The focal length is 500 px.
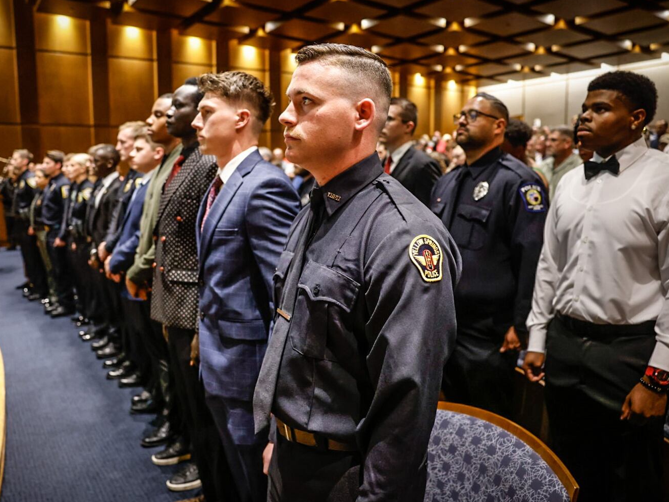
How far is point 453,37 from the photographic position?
33.7 feet

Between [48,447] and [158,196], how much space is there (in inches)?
59.6

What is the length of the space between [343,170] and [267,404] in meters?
0.52

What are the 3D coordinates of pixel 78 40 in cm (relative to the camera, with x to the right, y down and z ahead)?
(-500, -412, 944)

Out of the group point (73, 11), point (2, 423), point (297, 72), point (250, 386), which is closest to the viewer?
point (297, 72)

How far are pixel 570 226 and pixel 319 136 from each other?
1.13 metres

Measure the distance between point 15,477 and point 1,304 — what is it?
389cm

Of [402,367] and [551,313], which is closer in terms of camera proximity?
[402,367]

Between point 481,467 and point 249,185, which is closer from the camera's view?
point 481,467

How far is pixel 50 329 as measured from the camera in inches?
185

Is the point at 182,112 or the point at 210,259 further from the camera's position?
the point at 182,112

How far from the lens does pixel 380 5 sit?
8.55 metres

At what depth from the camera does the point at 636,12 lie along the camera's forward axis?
8.87m

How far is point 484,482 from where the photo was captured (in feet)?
3.78

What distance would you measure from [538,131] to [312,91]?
27.0 ft

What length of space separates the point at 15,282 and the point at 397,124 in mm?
5973

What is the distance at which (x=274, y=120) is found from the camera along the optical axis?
12.2m

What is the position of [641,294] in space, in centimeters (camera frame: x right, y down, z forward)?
(94, 13, 159)

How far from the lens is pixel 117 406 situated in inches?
124

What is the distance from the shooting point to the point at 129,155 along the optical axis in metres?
3.43

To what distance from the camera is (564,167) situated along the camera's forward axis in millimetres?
4710

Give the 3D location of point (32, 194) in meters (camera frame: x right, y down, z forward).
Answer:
(-3.80, -0.71, 6.09)

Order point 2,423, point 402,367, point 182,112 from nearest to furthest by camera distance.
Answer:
point 402,367 < point 182,112 < point 2,423
